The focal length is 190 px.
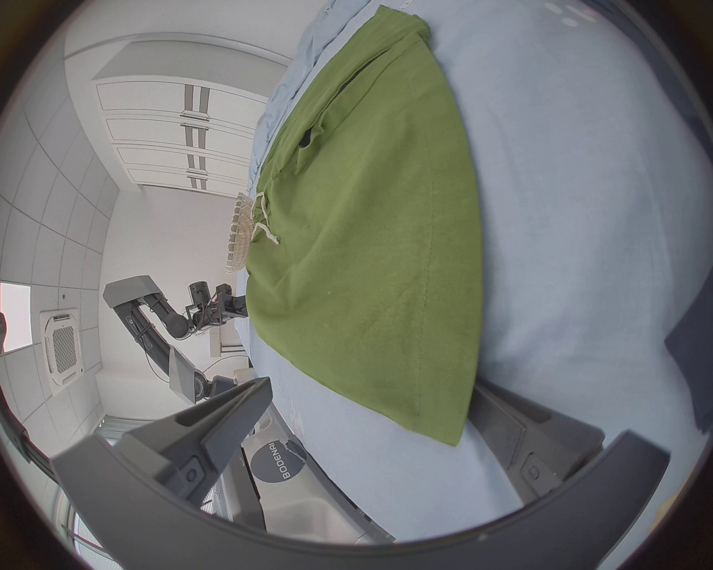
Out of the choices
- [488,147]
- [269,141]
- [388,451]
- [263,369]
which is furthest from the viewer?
[269,141]

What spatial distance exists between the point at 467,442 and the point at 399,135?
0.549 ft

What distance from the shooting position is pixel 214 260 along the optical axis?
2.716m

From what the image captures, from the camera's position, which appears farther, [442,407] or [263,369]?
[263,369]

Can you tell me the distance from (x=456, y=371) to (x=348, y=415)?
0.319 ft

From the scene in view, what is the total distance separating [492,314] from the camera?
0.063 m

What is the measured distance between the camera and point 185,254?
7.935 feet

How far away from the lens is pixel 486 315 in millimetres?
65

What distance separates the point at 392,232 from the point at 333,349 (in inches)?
3.14

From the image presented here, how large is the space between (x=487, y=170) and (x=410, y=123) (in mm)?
63

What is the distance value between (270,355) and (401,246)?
304 millimetres

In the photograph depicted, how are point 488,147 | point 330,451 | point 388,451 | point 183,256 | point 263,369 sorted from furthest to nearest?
point 183,256, point 263,369, point 330,451, point 388,451, point 488,147

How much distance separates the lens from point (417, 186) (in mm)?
91

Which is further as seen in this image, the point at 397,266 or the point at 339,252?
the point at 339,252

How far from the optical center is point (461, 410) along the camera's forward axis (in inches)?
2.54

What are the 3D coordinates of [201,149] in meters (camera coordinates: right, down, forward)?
(-1.391, -1.224, 1.204)

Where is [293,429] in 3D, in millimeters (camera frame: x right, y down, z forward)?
(-83, 192, 214)

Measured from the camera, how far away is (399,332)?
91mm

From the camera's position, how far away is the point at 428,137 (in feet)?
0.280

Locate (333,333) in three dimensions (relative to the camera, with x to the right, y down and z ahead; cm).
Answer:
(-1.4, 3.1, 12.3)

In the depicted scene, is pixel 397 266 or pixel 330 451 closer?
pixel 397 266

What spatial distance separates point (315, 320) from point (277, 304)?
0.080 metres

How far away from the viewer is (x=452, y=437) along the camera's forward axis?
66 mm
